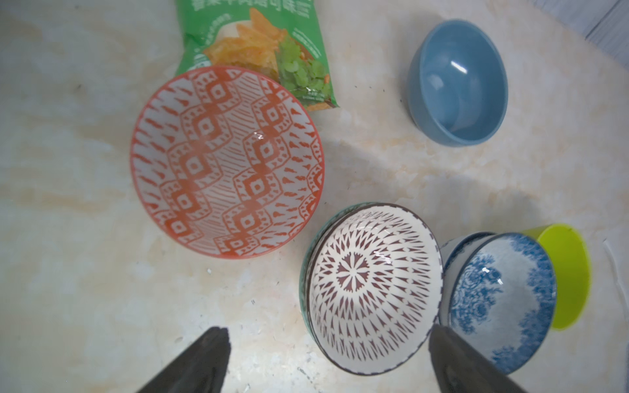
What about the orange-geometric bowl seen at (226, 161), within 17 centimetres of the jaw tips? True or false? -> true
In this picture, the dark-lattice white bowl seen at (372, 289) is left of the gripper or right? -> right
Give me the depth of the dark-lattice white bowl seen at (372, 289). [cm] -> roughly 19.9 centimetres
